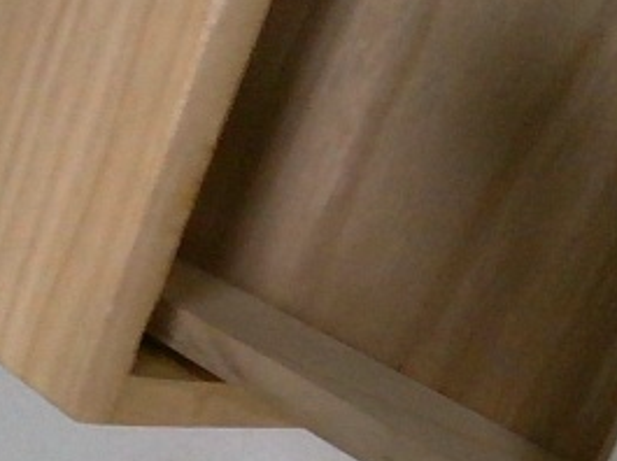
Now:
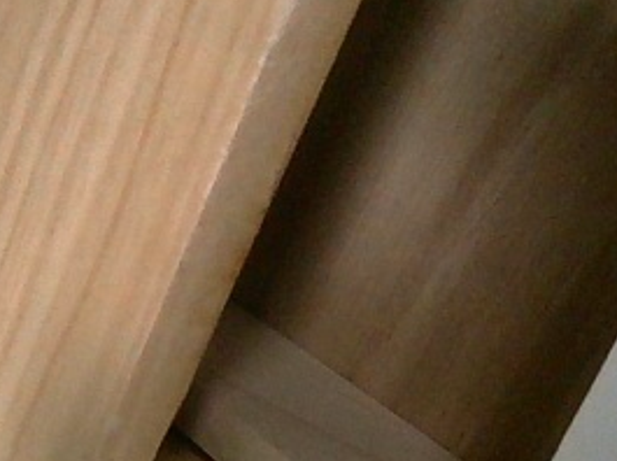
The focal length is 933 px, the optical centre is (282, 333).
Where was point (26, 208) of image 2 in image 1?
[32, 165]
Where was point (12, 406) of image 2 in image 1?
[28, 313]
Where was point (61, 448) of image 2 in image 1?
[69, 336]
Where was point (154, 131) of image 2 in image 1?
[130, 95]
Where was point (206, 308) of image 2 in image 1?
[173, 220]
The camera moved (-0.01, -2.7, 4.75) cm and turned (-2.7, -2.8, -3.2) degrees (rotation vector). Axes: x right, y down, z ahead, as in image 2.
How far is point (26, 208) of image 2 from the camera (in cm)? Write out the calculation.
In image 1: (32, 165)
Lens distortion: small
Without the rotation = (32, 165) rotated by (2.7, 2.8, 3.2) degrees = (89, 109)
Parallax in y = 109 - 208 = -99 px
Pixels from centre = 109 - 333 = -224 px
Depth = (focal length × move down - pixels from centre × move ahead) / parallax = (933 × (-2.7) - (-224) × 4.75) / (-99) = (-2519.1 - (-1064)) / (-99) = -1455.1 / (-99) = 14.7 cm
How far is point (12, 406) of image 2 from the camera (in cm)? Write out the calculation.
In image 1: (28, 313)
Lens distortion: small
Without the rotation = (28, 313) rotated by (2.7, 2.8, 3.2) degrees = (79, 257)
Parallax in y = 257 - 406 = -149 px
Pixels from centre = 257 - 333 = -76 px
Depth = (focal length × move down - pixels from centre × move ahead) / parallax = (933 × (-2.7) - (-76) × 4.75) / (-149) = (-2519.1 - (-361)) / (-149) = -2158.1 / (-149) = 14.5 cm
